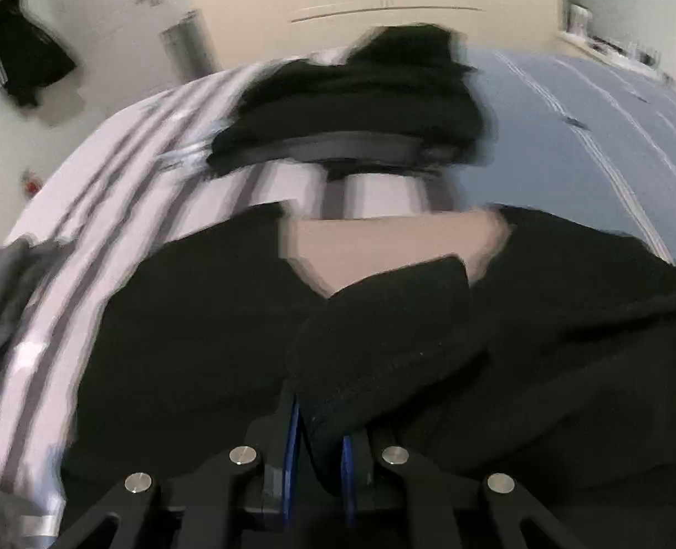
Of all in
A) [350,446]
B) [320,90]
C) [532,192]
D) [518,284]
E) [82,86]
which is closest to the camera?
[350,446]

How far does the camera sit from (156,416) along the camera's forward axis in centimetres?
20.7

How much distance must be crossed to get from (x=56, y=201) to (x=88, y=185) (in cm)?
11.3

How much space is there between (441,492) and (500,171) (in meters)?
0.37

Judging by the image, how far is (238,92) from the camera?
0.64m

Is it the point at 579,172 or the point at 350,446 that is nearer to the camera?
the point at 350,446

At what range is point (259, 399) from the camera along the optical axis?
0.21 m

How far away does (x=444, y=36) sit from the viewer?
0.37m

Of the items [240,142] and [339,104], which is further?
[240,142]

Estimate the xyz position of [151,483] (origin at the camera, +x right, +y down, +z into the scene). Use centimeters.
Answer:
(-4.2, 4.7, 5.8)

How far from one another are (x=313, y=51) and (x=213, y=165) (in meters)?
1.18

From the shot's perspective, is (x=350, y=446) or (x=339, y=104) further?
(x=339, y=104)

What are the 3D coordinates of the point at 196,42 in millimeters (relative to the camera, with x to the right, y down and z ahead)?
(-677, -1168, 1295)

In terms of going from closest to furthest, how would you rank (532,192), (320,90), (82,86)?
(532,192) < (320,90) < (82,86)

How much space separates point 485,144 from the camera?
38.5 centimetres

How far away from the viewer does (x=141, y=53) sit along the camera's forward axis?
165.3 centimetres

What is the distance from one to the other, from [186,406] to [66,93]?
267.8cm

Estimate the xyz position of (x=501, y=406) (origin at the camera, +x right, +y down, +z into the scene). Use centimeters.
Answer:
(9.8, 7.6, 17.4)

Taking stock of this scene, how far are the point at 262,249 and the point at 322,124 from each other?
0.550 feet

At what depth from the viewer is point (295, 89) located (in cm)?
39.1

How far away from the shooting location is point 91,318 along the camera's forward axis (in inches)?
11.71

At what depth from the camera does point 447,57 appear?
1.300 feet

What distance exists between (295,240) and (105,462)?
0.25m
